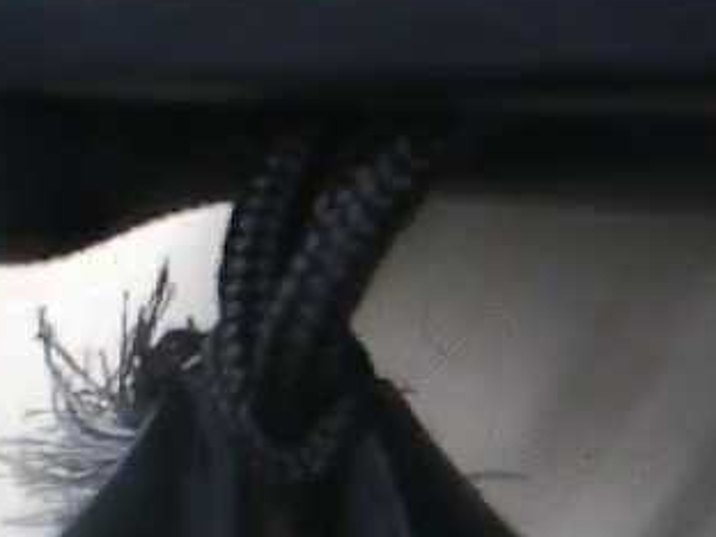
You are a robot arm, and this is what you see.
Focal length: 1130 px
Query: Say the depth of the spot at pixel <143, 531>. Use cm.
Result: 8.4 centimeters.
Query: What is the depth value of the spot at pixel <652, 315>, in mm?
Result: That's 244 millimeters.
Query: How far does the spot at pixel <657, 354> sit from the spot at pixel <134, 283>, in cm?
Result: 14.1 centimeters or so.
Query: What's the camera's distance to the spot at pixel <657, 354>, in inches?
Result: Depth: 9.5 inches.
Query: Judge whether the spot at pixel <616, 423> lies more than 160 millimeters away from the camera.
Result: Yes.
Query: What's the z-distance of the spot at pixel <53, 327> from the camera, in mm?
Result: Roughly 313 millimeters.
